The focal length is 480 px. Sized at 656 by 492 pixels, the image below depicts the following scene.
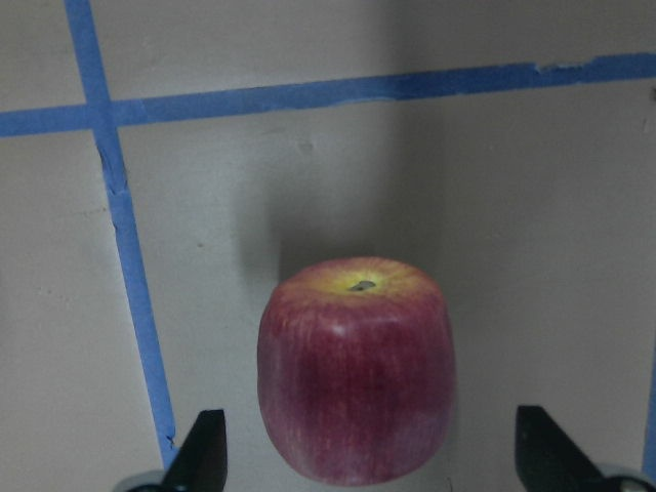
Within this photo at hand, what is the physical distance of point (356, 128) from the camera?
0.638 ft

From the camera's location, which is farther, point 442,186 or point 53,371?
point 53,371

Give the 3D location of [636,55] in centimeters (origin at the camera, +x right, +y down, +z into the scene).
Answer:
(12.0, -7.6, 18.6)

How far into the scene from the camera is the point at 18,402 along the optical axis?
229 millimetres

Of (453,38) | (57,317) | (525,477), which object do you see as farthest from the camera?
(57,317)

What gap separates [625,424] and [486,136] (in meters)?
0.159

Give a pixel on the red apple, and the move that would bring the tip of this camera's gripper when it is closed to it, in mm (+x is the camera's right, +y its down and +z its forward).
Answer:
(355, 369), offset (-5, -20, -15)

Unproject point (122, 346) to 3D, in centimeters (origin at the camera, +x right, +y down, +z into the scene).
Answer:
(-9.7, 4.6, 22.1)

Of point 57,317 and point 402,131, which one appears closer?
point 402,131

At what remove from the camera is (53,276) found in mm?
211

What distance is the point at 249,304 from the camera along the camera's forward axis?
215 mm

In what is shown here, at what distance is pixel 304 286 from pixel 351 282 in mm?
17

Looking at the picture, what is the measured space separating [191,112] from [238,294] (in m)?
0.080

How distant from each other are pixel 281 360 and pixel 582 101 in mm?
156

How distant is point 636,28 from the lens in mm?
184

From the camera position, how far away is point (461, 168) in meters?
0.198

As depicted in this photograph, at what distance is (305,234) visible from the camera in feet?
0.677

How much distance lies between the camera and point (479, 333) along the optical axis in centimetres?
21.9
